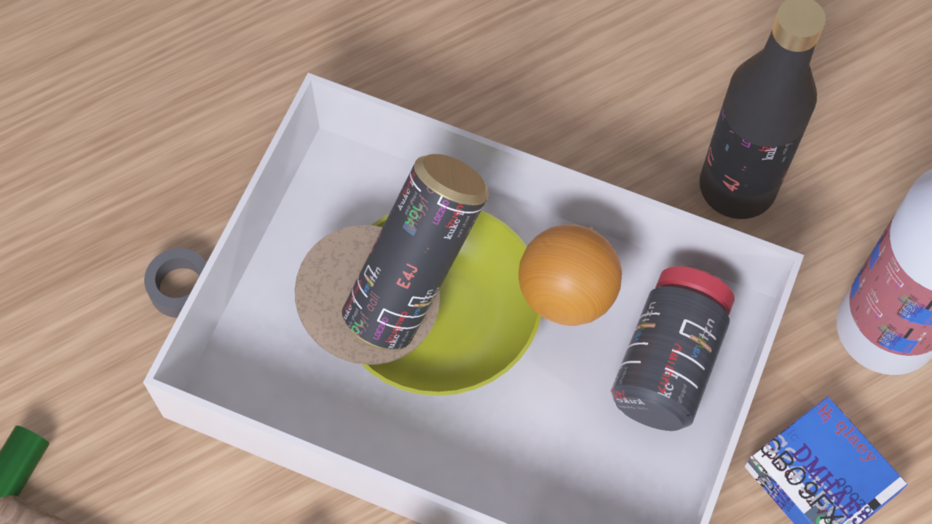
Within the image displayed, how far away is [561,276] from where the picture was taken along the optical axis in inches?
39.67

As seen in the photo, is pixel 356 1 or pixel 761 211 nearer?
pixel 761 211

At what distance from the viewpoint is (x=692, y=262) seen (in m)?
1.109

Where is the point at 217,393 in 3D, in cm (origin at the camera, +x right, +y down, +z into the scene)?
(-17.8, 9.4, 107.5)

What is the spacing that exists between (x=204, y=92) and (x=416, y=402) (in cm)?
30.8

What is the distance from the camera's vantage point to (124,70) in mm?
1186

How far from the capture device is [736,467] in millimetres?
1057

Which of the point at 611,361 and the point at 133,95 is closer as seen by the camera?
the point at 611,361

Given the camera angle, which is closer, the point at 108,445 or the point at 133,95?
the point at 108,445

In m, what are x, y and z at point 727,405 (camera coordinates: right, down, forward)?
(0.187, 0.102, 1.073)

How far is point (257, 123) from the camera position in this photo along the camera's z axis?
116.8cm

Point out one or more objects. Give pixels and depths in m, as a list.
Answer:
- can [414,251]: 0.977 m
- box [825,470]: 1.026 m

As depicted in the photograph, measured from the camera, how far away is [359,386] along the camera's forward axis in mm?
1077

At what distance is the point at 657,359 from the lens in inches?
40.27

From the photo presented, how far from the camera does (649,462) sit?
1.055 metres

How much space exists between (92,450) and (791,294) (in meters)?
0.519

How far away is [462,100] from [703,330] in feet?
0.918

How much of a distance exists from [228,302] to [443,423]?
18.3 cm
